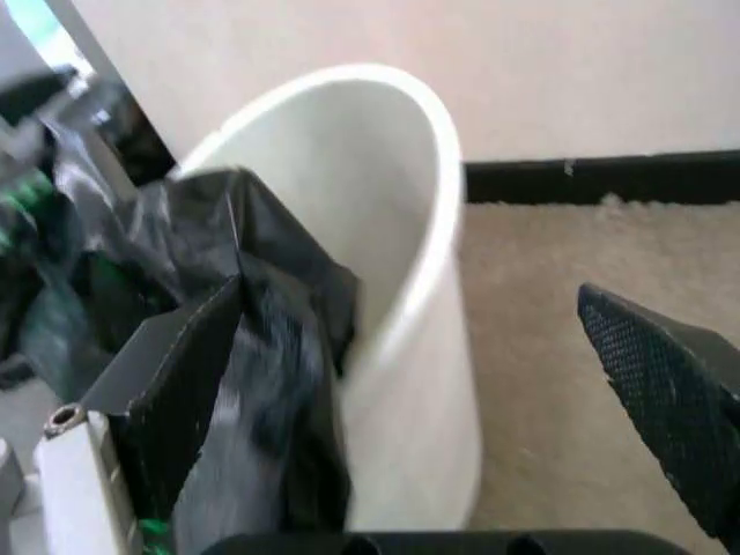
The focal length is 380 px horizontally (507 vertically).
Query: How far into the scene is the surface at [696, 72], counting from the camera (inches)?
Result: ~14.1 inches
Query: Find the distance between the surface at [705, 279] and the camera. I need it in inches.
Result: ~15.1 inches
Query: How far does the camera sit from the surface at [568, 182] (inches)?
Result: ~18.7 inches
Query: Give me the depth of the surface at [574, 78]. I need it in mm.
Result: ~408 millimetres
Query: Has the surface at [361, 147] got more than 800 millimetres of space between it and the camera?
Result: No
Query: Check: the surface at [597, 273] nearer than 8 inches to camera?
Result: No
